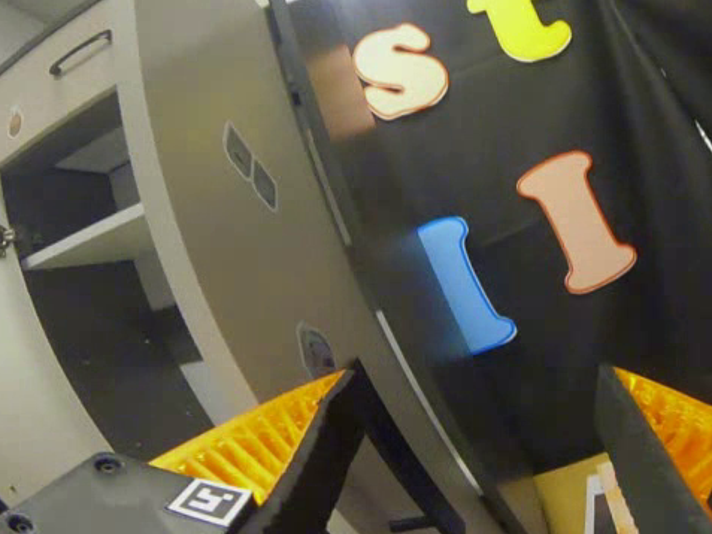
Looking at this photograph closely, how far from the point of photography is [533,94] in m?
0.850

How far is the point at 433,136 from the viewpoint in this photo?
88.0 centimetres

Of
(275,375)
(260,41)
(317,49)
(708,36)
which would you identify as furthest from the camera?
(708,36)

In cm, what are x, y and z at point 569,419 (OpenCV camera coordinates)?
(41.4, 38.3, 88.7)

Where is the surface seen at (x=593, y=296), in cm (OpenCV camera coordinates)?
(45.3, 7.9, 85.0)

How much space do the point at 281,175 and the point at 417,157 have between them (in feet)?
1.991

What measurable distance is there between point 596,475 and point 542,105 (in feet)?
2.679

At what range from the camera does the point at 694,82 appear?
0.637m

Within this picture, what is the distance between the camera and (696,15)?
52.7 centimetres

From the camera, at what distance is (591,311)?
2.799ft

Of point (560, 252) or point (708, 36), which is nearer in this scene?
point (708, 36)

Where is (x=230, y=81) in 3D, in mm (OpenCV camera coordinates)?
(-87, -129, 282)

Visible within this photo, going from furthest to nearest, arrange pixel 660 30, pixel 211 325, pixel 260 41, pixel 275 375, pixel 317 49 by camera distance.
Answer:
pixel 660 30, pixel 317 49, pixel 260 41, pixel 275 375, pixel 211 325

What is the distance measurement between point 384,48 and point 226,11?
0.669m

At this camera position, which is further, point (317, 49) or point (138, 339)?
point (138, 339)

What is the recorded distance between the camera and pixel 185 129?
0.696 feet

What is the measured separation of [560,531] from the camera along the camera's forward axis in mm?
585

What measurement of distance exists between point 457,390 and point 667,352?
0.660 m

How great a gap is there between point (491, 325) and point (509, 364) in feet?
0.395

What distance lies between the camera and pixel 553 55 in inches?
33.07

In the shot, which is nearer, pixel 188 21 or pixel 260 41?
pixel 188 21

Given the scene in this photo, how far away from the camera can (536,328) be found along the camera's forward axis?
2.860 feet

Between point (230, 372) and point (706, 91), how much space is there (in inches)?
34.30
